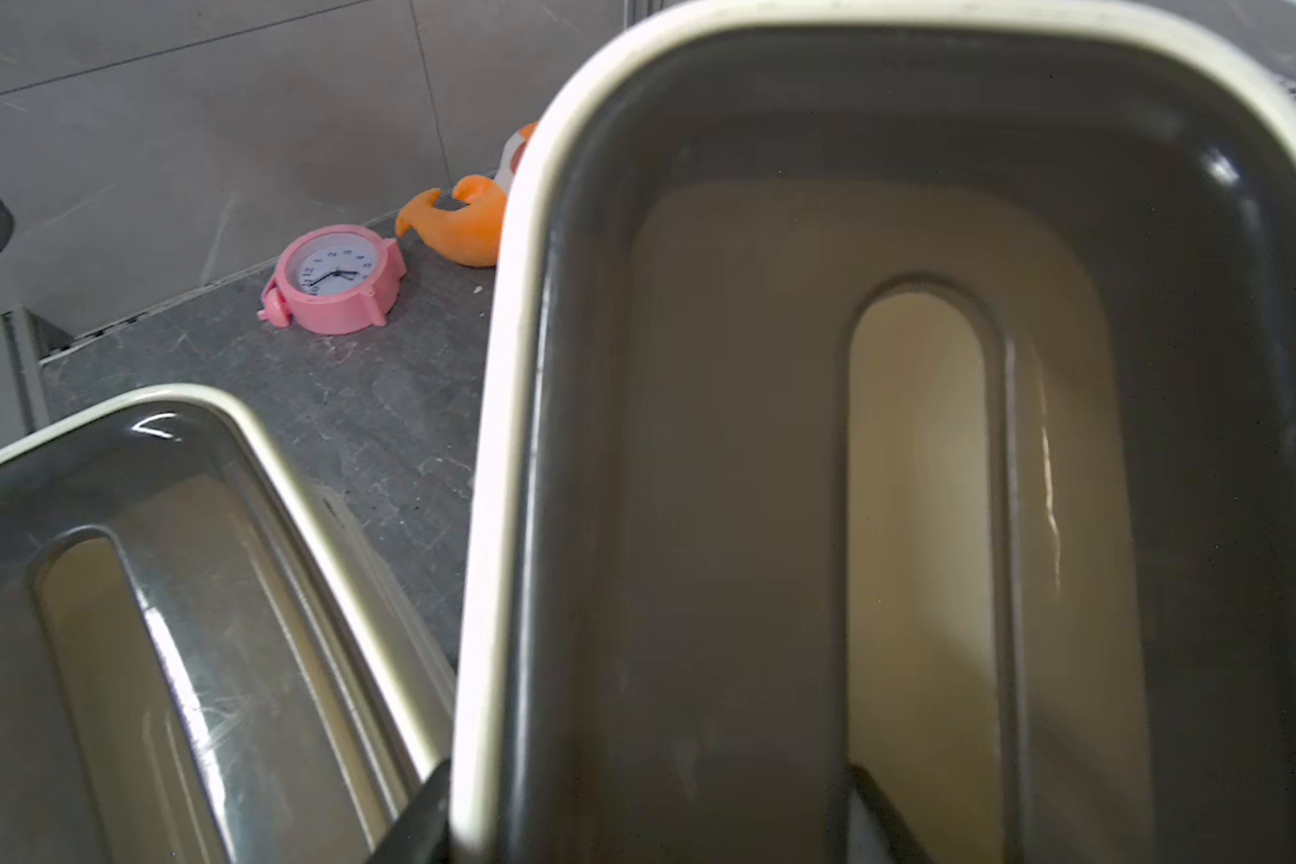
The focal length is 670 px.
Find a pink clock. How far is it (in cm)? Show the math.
Location: (340, 271)
Edges: (275, 269), (397, 288)
Span in pixels = sqrt((397 - 275)**2 + (288 - 269)**2) = 123 px
True span ~ 11.3 cm
Depth = focal length * true span / span in pixels = 670 * 11.3 / 123 = 61.6 cm
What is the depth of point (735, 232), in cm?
9.6
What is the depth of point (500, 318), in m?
0.09
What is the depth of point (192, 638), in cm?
17.9
